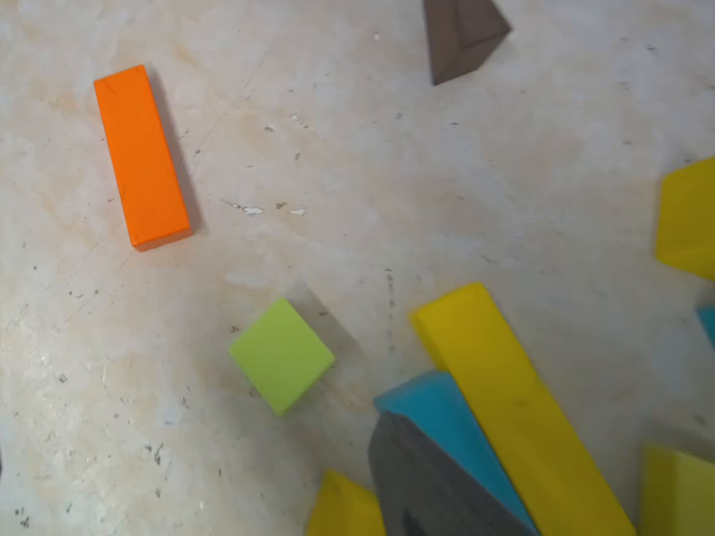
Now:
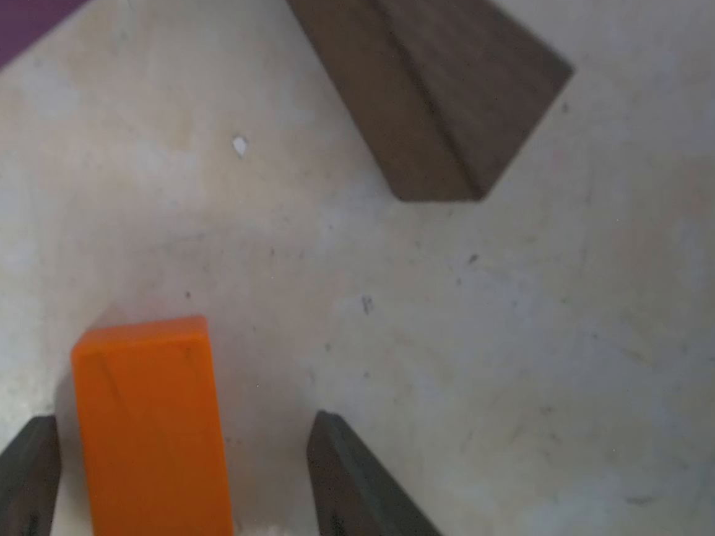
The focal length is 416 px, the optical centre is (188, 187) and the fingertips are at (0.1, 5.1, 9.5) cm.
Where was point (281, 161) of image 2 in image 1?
[391, 50]
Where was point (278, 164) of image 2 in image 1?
[389, 50]
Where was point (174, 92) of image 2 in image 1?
[360, 8]
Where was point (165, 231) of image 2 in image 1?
[330, 49]
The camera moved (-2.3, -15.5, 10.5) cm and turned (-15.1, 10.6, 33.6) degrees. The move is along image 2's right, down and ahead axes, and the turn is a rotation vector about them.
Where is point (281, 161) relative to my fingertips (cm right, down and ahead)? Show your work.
Match in image 1: (391, 50)
Lens distortion: small
Corrected for the turn = (391, 50) rotated by (15.1, -10.6, -33.6) degrees = (180, -152)
Disparity in y = -152 - 161 = -313 px
Pixels from centre = -152 - 187 = -339 px
Depth = (focal length * move down - pixels from centre * move ahead) / disparity = (416 * (-15.5) - (-339) * 10.5) / (-313) = (-6448 - (-3559.5)) / (-313) = -2888.5 / (-313) = 9.2 cm
Right of the camera = (x - centre x) * depth / focal length = (281 - 188) * 9.2 / 416 = 2.1 cm
Down from the camera = (y - centre y) * depth / focal length = (161 - 187) * 9.2 / 416 = -0.6 cm
Offset = (right, down, depth) - fingertips = (2.1, -0.6, 9.2) - (0.1, 5.1, 9.5) = (2.0, -5.7, -0.3) cm
Between the fingers? no
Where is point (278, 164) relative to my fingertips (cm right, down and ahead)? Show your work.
Match in image 1: (389, 50)
Lens distortion: small
Corrected for the turn = (389, 50) rotated by (15.1, -10.6, -33.6) degrees = (178, -151)
Disparity in y = -151 - 164 = -315 px
Pixels from centre = -151 - 187 = -338 px
Depth = (focal length * move down - pixels from centre * move ahead) / disparity = (416 * (-15.5) - (-338) * 10.5) / (-315) = (-6448 - (-3549)) / (-315) = -2899 / (-315) = 9.2 cm
Right of the camera = (x - centre x) * depth / focal length = (278 - 188) * 9.2 / 416 = 2.0 cm
Down from the camera = (y - centre y) * depth / focal length = (164 - 187) * 9.2 / 416 = -0.5 cm
Offset = (right, down, depth) - fingertips = (2.0, -0.5, 9.2) - (0.1, 5.1, 9.5) = (1.9, -5.6, -0.3) cm
Between the fingers? no
